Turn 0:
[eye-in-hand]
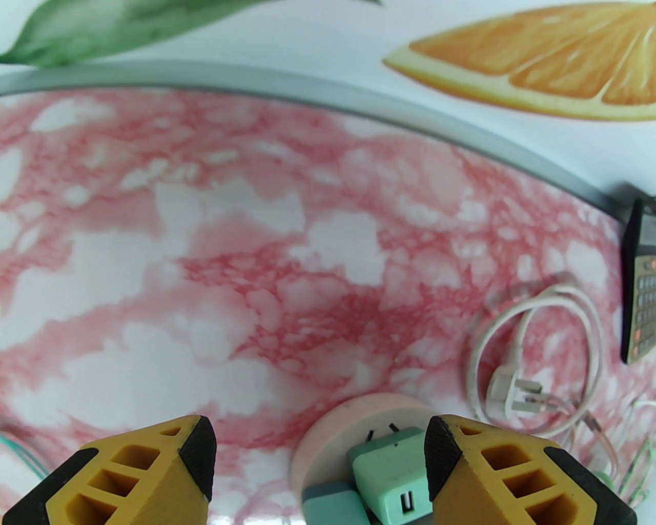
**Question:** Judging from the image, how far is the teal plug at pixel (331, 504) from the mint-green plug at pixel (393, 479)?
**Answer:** 1.3 inches.

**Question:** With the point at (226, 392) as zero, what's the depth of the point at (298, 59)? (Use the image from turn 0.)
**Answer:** 1.2 inches.

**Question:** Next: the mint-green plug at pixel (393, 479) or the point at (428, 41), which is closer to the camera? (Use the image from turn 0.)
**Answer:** The mint-green plug at pixel (393, 479).

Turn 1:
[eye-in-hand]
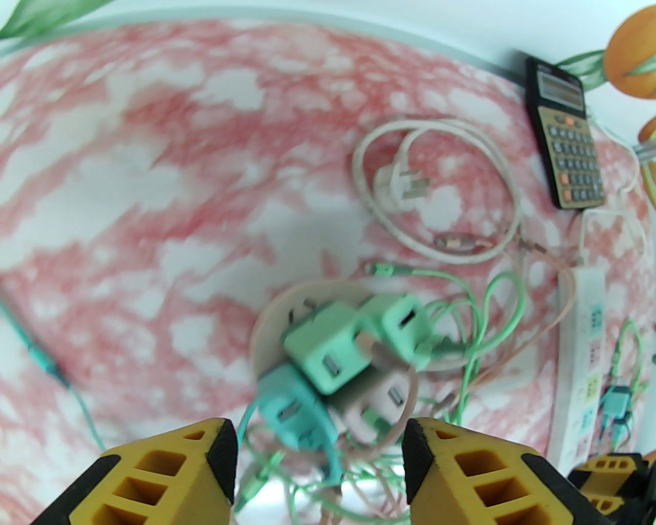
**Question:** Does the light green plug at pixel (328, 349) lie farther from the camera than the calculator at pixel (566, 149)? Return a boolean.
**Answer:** False

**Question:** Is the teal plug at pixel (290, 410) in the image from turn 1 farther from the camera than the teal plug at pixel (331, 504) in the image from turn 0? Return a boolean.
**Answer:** True

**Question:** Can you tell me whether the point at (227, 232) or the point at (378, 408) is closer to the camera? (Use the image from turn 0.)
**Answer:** The point at (378, 408).

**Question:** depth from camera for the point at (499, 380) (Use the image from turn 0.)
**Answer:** 7.5 inches.

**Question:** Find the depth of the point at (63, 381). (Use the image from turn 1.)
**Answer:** 7.2 inches.

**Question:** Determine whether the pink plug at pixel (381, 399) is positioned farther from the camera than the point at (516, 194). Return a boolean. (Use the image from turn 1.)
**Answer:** False

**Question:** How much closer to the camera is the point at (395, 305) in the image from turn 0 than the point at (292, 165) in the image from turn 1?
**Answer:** 1.8 inches.

